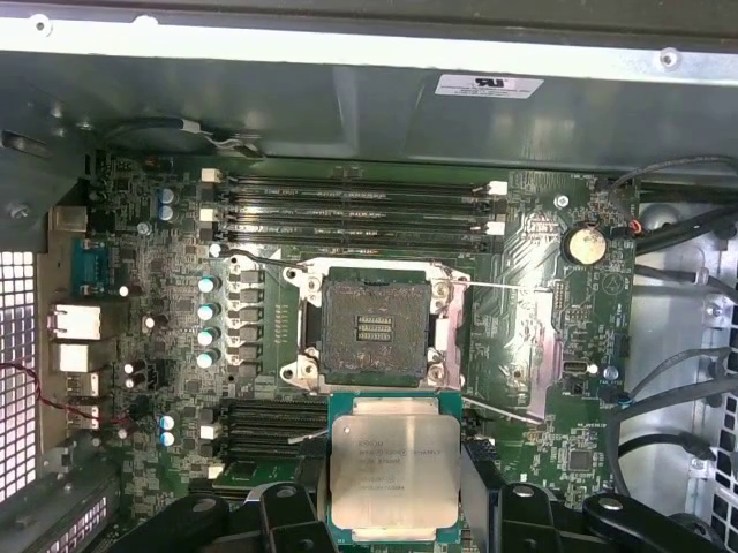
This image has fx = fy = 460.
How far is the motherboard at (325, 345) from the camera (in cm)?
25.7
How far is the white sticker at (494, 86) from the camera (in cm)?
13.6
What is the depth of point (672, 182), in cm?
26.2
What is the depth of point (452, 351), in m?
0.243
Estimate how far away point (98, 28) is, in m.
0.098
